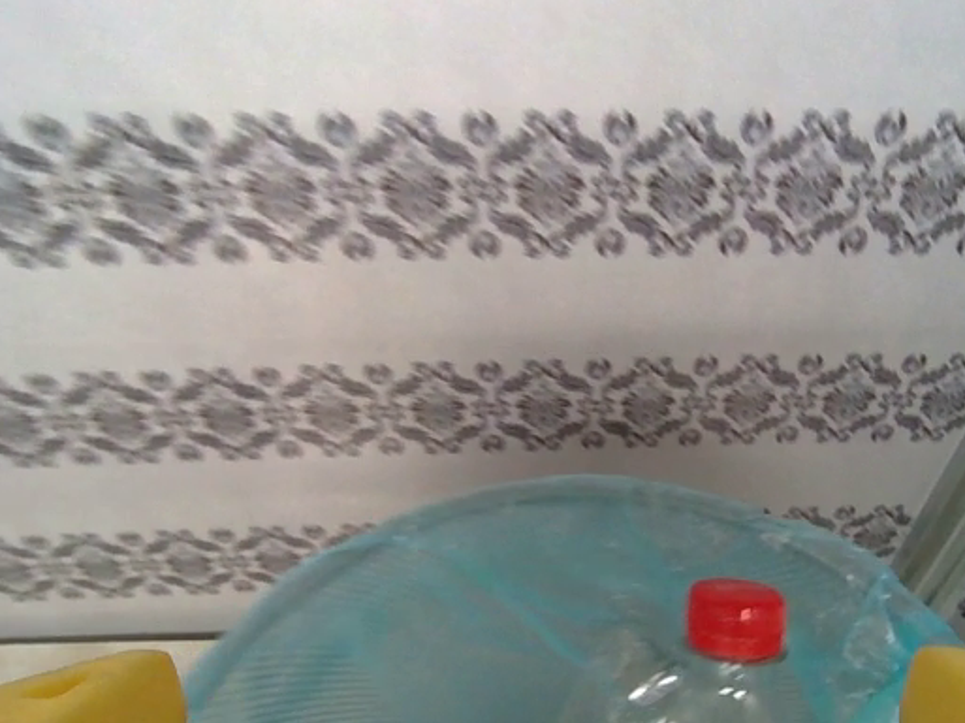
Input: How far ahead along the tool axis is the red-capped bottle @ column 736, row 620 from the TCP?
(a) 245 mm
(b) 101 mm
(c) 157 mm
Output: (b) 101 mm
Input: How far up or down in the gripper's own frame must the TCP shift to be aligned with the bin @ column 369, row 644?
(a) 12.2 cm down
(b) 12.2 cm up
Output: (a) 12.2 cm down
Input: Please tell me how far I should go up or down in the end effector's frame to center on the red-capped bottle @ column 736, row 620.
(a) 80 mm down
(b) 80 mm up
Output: (a) 80 mm down
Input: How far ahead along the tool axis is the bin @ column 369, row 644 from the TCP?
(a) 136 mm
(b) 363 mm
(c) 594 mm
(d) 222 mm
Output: (a) 136 mm
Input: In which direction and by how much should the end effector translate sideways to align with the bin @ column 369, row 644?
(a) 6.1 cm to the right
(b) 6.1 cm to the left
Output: (b) 6.1 cm to the left
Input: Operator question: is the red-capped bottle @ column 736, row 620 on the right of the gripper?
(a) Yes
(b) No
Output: (a) Yes
